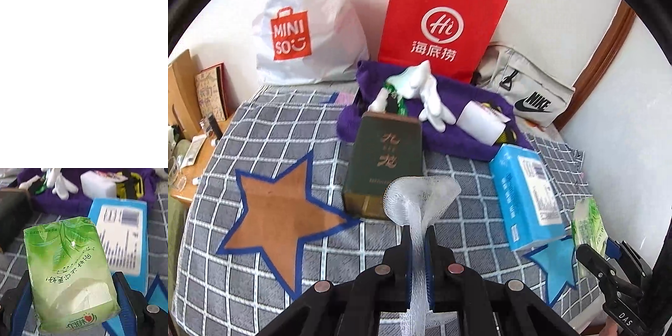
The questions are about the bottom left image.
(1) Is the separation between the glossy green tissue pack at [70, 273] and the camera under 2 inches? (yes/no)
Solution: no
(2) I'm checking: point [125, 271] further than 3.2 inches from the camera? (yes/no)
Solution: yes
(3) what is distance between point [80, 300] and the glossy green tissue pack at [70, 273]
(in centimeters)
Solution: 1.9 centimeters
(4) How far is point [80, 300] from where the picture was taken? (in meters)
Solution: 0.101 meters
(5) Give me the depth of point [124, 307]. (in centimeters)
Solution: 9.3 centimeters
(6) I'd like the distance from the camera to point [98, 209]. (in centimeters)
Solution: 25.6 centimeters
